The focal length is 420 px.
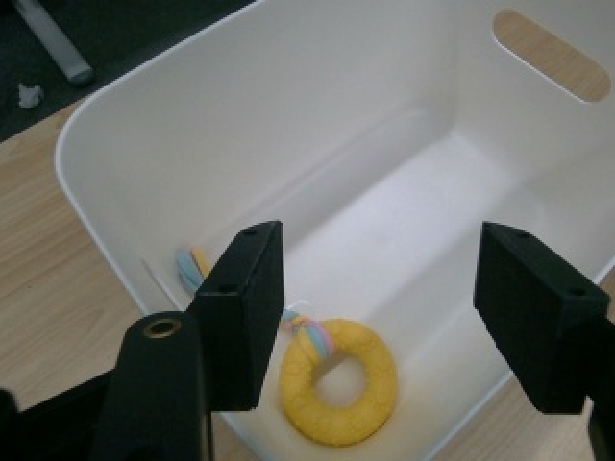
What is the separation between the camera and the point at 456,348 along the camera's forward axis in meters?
0.27

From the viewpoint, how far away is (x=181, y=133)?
0.721 feet

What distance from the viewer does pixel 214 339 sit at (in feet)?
0.25

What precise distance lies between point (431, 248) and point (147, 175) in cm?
19.1

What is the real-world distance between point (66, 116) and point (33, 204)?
3.33 inches

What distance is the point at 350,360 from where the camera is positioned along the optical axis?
26.1 centimetres

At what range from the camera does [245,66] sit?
219mm

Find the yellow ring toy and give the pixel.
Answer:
[339, 381]

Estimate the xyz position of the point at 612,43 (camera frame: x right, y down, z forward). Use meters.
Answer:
(0.164, -0.101, 0.211)

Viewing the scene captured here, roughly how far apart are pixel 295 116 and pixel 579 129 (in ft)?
0.60

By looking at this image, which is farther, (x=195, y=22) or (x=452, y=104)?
(x=195, y=22)

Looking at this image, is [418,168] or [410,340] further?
[418,168]

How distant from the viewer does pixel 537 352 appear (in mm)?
74

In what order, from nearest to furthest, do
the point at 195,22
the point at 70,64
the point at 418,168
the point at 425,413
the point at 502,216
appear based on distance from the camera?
1. the point at 425,413
2. the point at 502,216
3. the point at 418,168
4. the point at 70,64
5. the point at 195,22

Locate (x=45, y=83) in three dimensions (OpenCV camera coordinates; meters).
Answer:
(-0.744, -0.419, 1.244)

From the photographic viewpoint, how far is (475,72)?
0.29 metres

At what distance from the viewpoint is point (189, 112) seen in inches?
8.42

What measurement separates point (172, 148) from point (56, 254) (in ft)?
0.49
